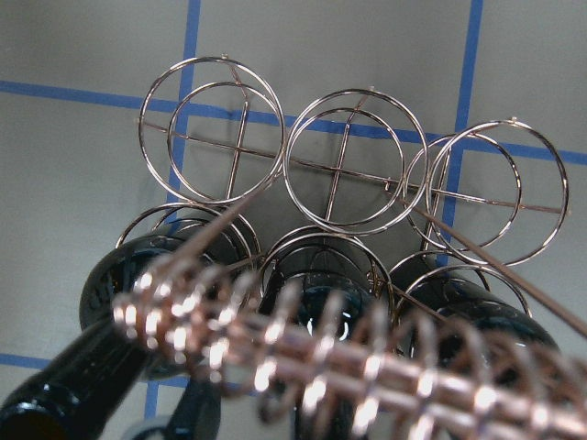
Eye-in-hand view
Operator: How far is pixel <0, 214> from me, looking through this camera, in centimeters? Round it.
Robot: I'd estimate 37 cm.
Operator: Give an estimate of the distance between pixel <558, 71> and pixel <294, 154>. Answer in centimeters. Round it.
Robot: It's about 23 cm.
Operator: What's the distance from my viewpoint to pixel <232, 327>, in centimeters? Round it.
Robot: The depth is 13 cm.
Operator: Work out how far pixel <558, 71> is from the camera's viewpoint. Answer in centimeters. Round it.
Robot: Close to 35 cm.
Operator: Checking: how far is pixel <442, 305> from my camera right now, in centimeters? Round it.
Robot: It's about 25 cm away.
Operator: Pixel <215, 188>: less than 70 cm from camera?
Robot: Yes.
